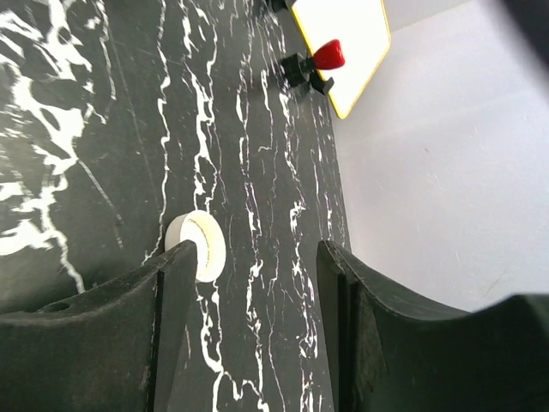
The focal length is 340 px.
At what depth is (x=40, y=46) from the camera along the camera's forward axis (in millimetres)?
136

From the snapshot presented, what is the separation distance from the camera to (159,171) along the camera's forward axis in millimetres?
184

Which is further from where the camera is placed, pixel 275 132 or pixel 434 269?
pixel 434 269

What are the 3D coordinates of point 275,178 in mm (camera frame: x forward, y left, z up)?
(333, -1, 31)

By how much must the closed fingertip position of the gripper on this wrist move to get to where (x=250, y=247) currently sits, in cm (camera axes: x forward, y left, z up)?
(10.8, 1.0, -1.2)

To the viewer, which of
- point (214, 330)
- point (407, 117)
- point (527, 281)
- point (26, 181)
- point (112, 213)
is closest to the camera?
point (26, 181)

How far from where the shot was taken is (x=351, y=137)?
2.231 ft

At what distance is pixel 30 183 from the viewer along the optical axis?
12.0 cm

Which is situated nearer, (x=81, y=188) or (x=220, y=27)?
(x=81, y=188)

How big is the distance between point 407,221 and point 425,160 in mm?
119

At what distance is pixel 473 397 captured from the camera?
44 millimetres

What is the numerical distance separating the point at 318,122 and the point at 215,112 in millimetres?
326

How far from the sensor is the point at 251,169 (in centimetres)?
28.9

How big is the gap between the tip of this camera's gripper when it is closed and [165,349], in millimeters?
60

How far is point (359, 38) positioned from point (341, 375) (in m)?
0.602

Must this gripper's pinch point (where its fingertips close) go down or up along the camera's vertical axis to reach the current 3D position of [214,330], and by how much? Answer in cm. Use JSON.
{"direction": "down", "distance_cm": 5.4}

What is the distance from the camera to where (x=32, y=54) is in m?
0.132

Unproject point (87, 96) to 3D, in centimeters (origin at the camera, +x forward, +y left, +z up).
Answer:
(15.1, 8.5, 5.1)

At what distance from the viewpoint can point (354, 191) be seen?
64.3 cm

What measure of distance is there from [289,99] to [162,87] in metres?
0.257

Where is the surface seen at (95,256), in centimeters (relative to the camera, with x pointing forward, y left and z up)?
(13.8, 7.4, -1.9)

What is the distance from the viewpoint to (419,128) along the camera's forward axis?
62.7cm

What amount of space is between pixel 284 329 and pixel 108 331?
9.08 inches

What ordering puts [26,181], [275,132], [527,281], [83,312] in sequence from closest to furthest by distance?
[83,312] → [26,181] → [275,132] → [527,281]

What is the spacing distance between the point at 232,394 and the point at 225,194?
128 millimetres

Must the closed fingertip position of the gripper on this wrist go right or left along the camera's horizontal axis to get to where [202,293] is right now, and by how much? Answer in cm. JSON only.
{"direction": "left", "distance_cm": 3.4}

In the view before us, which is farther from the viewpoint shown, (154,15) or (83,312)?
(154,15)
